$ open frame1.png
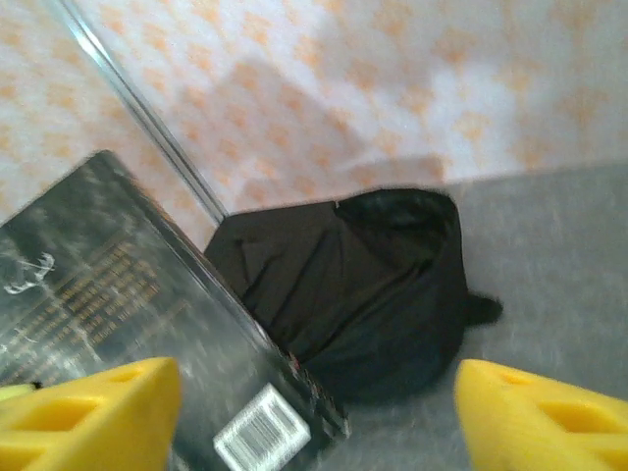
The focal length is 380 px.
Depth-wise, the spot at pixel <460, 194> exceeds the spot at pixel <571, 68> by 142 mm.
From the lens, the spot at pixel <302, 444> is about 187 mm away.
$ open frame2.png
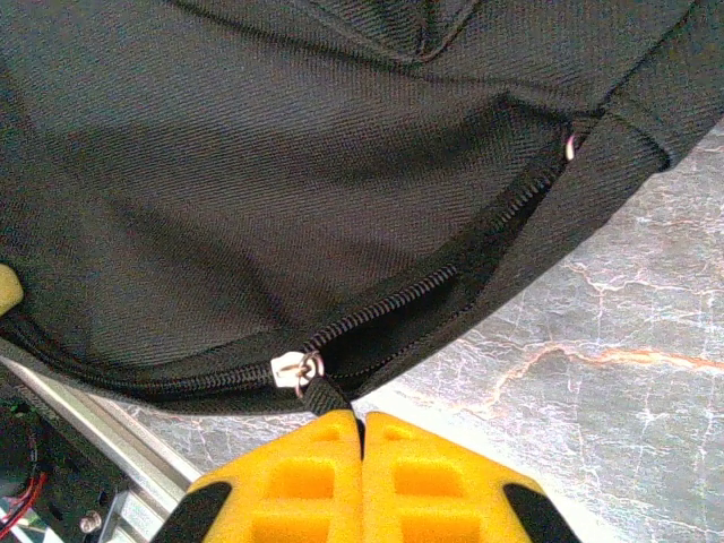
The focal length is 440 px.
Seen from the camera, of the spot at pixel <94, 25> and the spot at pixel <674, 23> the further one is the spot at pixel <94, 25>.
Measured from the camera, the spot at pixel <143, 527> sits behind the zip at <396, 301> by 162 mm.
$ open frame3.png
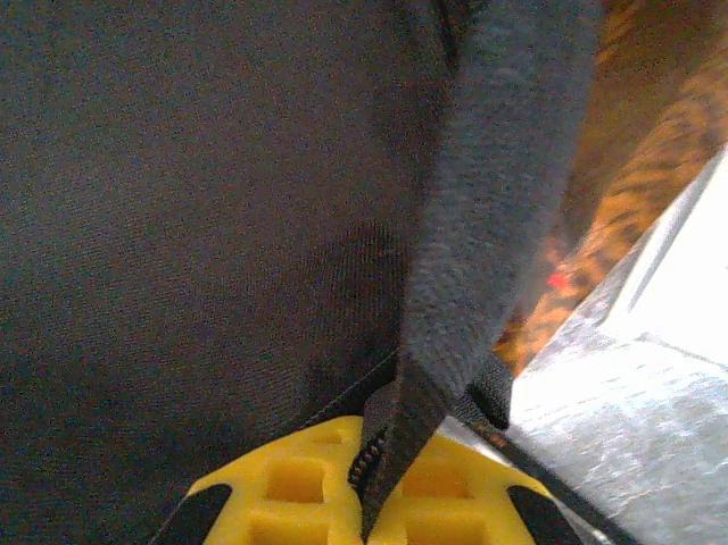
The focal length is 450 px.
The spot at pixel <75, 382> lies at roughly 179 mm from the camera.
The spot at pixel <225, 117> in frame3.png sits 170 mm from the camera.
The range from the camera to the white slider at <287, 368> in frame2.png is 121 mm.
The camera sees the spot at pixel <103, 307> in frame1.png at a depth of 203 mm.
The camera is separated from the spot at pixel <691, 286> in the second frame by 176 mm.
